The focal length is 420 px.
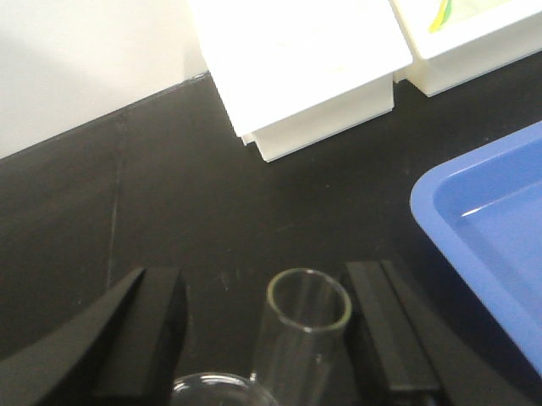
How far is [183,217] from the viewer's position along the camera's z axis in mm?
378

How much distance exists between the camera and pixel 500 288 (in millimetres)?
203

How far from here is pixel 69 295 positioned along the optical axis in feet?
1.162

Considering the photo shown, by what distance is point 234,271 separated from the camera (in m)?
0.310

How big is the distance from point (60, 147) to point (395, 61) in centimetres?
46.5

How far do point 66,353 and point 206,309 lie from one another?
0.223 metres

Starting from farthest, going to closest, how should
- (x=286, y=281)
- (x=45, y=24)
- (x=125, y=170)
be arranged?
(x=45, y=24), (x=125, y=170), (x=286, y=281)

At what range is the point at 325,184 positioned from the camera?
0.343 metres

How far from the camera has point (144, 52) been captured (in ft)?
1.854

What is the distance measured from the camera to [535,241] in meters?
0.246

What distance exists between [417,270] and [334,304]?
7.03 inches

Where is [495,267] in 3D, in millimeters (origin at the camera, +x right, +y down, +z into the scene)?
(138, 46, 243)

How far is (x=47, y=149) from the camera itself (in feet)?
1.966

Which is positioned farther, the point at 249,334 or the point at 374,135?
the point at 374,135

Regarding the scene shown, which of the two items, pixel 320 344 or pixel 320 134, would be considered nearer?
pixel 320 344

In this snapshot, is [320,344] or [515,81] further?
[515,81]

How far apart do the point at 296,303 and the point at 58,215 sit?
0.416 meters

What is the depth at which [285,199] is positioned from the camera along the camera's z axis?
0.348 m

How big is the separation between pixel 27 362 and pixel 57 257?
14.25 inches

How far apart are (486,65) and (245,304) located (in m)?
0.292

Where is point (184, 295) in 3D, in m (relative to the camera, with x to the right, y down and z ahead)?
(-0.019, 0.028, 0.111)

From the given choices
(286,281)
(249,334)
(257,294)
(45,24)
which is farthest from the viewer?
(45,24)

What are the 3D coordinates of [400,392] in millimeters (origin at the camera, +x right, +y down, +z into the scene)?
(25, 35, 72)
